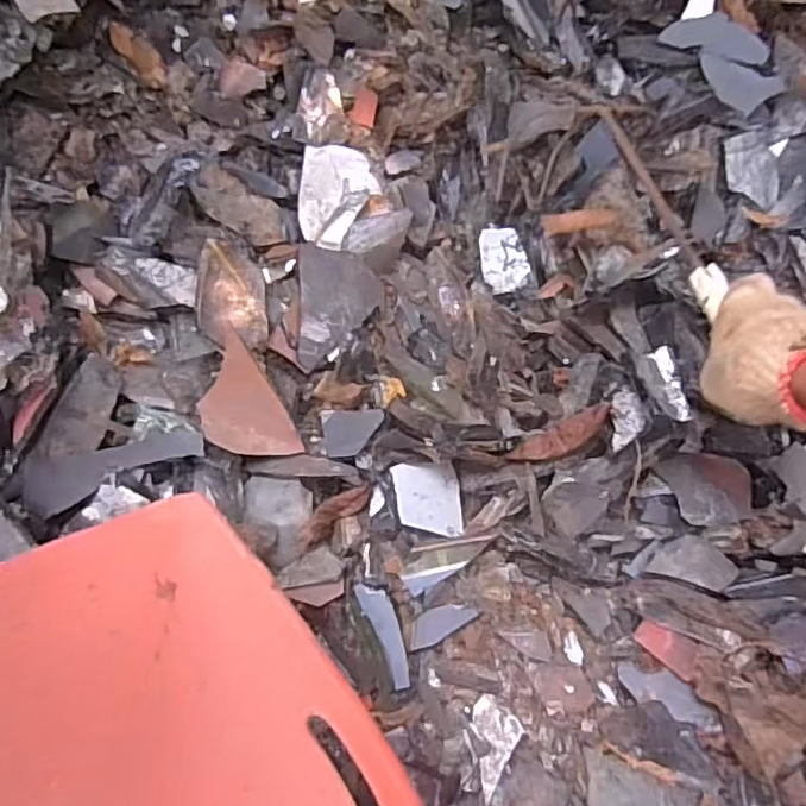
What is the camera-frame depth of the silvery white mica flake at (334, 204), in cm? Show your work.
Edges: (337, 145), (337, 250)
Physical span across the line of sight ≈ 9.7 cm
Apparent span = 250 - 145 = 105 px
Focal length ≈ 720 px
Depth = focal length × physical span / apparent span = 720 × 9.7 / 105 = 66.5 cm
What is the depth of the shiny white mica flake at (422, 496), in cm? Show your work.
Edges: (395, 500), (461, 500)
Physical span across the line of sight ≈ 5.7 cm
Apparent span = 461 - 395 = 66 px
Depth = focal length × physical span / apparent span = 720 × 5.7 / 66 = 62.2 cm
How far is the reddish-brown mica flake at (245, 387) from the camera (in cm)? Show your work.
Edges: (228, 328), (303, 453)
Physical span across the line of sight ≈ 12.3 cm
Apparent span = √((303 - 228)² + (453 - 328)²) = 146 px
Depth = focal length × physical span / apparent span = 720 × 12.3 / 146 = 60.7 cm
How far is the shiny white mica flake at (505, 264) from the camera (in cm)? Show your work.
Edges: (505, 228), (505, 294)
Physical span across the line of sight ≈ 6.6 cm
Apparent span = 294 - 228 = 66 px
Depth = focal length × physical span / apparent span = 720 × 6.6 / 66 = 72.0 cm
